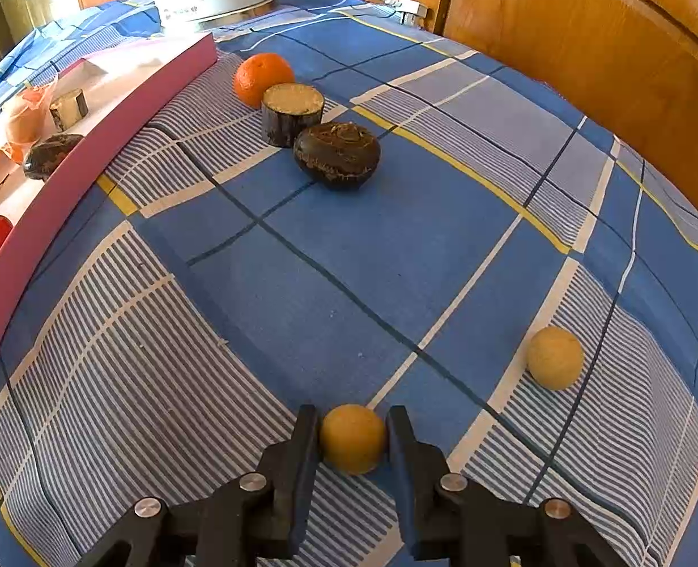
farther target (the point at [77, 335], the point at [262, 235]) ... point at [262, 235]
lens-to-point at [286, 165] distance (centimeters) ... 18.3
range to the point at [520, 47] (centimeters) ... 28.9
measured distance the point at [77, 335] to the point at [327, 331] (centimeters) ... 11.0
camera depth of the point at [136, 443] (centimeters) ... 10.1
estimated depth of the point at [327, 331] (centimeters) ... 13.8
